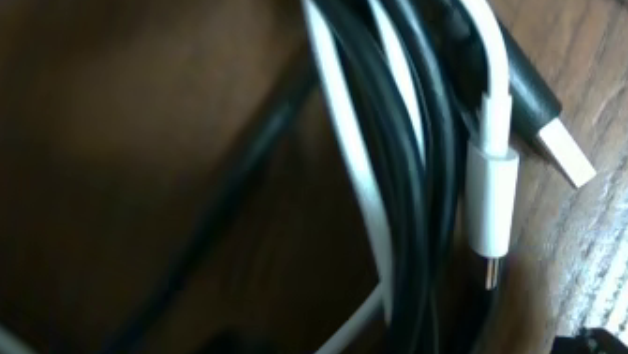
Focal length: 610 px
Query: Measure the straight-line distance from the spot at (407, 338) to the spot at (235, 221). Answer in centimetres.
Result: ~4.0cm.
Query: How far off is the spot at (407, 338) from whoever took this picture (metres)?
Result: ~0.092m.
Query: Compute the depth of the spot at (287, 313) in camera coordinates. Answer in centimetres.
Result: ~11.6cm.
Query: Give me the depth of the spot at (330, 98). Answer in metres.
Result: ~0.090m.
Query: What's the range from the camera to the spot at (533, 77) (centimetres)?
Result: ~8.8cm.
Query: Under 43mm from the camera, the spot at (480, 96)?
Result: No.
